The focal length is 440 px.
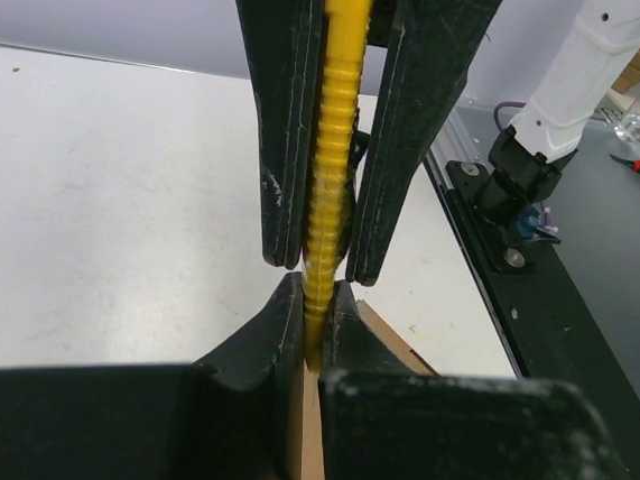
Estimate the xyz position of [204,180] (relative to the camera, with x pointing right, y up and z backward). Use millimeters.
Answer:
(-135, 70, -519)

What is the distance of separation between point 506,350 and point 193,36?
60.4 centimetres

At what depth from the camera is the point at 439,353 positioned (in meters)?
0.459

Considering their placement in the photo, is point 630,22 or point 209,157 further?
point 209,157

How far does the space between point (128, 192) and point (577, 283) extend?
0.576 metres

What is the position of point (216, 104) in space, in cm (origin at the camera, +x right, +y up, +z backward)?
(-14.2, 18.6, -60.8)

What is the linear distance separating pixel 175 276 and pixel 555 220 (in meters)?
0.548

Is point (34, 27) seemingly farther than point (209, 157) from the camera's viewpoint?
Yes

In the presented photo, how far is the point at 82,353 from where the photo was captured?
369 mm

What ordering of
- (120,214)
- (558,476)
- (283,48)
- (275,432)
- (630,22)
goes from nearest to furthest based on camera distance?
(558,476)
(275,432)
(283,48)
(630,22)
(120,214)

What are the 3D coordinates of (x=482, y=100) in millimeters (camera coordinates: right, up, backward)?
(308, 264, -822)

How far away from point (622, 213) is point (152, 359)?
74.8cm

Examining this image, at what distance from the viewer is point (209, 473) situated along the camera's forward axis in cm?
4.9

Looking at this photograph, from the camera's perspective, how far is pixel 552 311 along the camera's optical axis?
536mm

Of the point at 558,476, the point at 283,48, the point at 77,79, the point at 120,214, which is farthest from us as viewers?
the point at 77,79

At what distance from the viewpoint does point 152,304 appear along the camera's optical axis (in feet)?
1.352

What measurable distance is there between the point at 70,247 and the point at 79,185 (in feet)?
0.259

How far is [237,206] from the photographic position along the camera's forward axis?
509 mm

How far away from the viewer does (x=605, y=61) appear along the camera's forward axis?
0.410 m

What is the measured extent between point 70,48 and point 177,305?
0.459 m

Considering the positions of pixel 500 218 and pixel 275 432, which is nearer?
pixel 275 432

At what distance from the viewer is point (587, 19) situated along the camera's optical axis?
1.331 ft

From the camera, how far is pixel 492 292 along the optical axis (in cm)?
53.4
